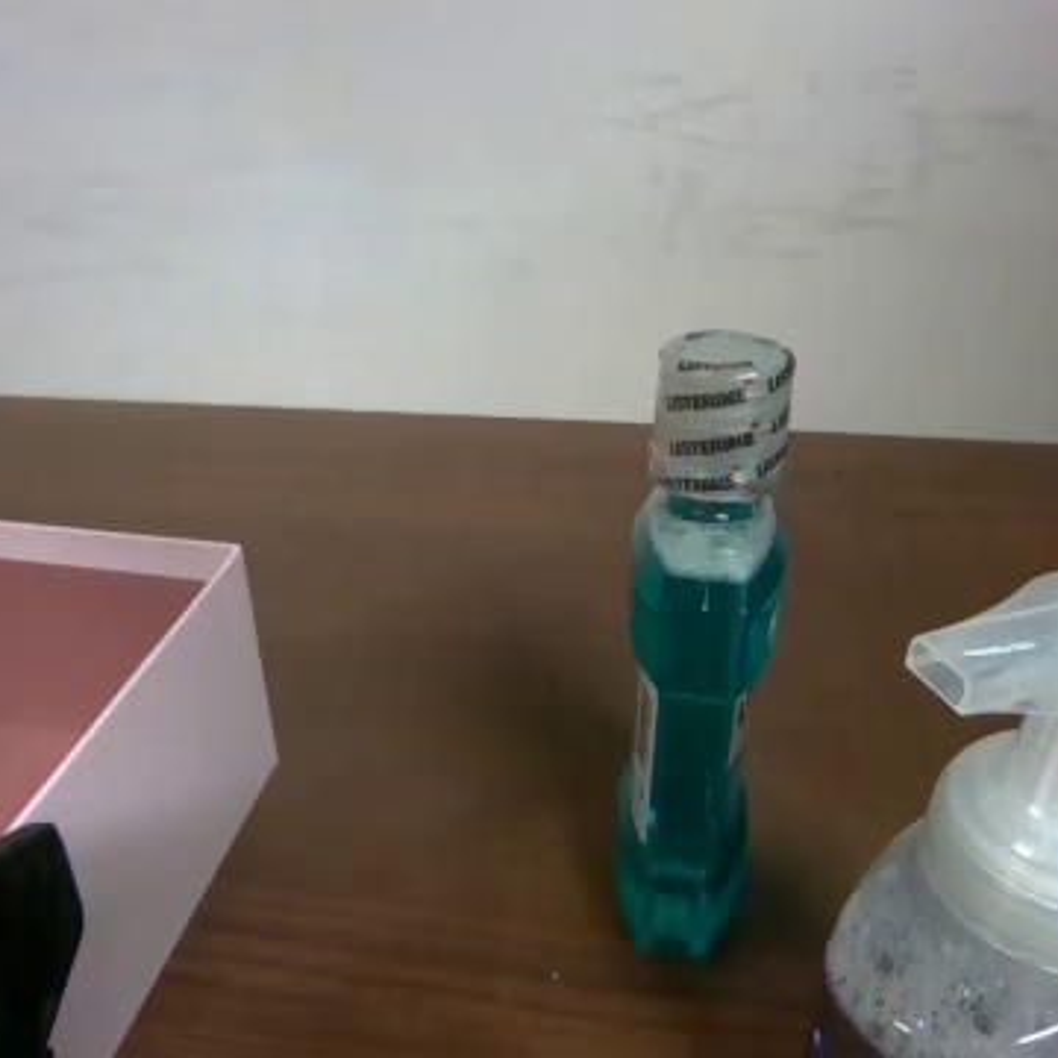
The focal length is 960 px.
the blue mouthwash bottle at pixel (706, 533) est. width - 3 centimeters
